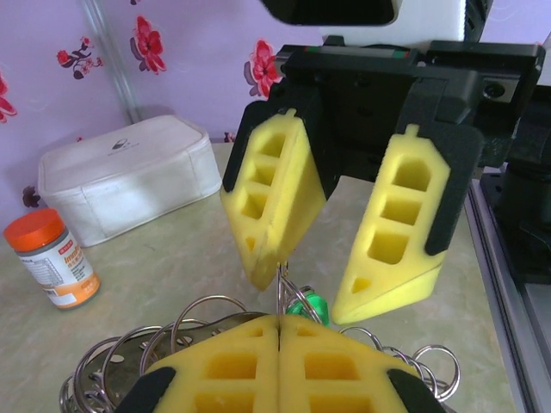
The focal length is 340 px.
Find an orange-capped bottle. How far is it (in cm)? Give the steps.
Location: (53, 258)
Endpoints: (25, 215), (82, 302)
Apparent span = √((82 - 25)² + (302 - 215)²) = 104 px
Physical span ≈ 11.3 cm
Depth = focal length × physical span / apparent span = 340 × 11.3 / 104 = 36.9 cm
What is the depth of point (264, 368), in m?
0.065
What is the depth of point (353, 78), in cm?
12.5
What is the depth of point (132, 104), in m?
0.836
